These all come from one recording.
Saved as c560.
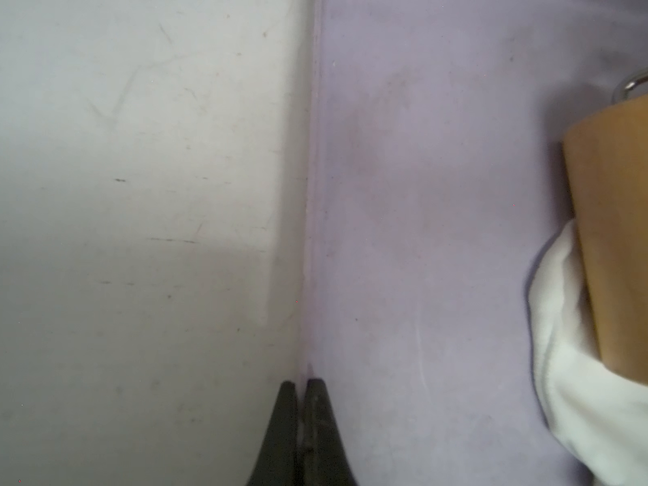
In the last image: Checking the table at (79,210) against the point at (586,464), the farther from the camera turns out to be the point at (586,464).
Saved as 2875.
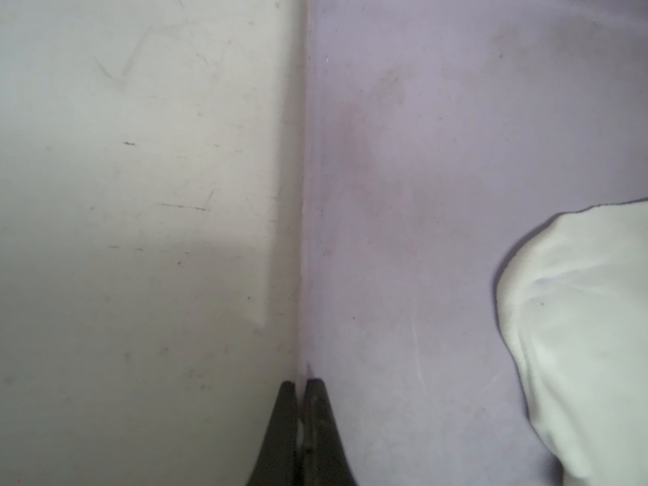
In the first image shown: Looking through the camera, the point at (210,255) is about 9.4 cm away.
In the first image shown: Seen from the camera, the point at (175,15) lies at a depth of 9.6 cm.
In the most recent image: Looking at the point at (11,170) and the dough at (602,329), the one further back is the dough at (602,329).
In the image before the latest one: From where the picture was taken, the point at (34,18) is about 8.5 cm away.
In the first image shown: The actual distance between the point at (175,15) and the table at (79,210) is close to 7.6 cm.
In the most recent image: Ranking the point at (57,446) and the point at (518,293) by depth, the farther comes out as the point at (518,293).
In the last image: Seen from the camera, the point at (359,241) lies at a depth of 10.5 cm.
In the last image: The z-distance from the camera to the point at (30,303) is 7.7 cm.
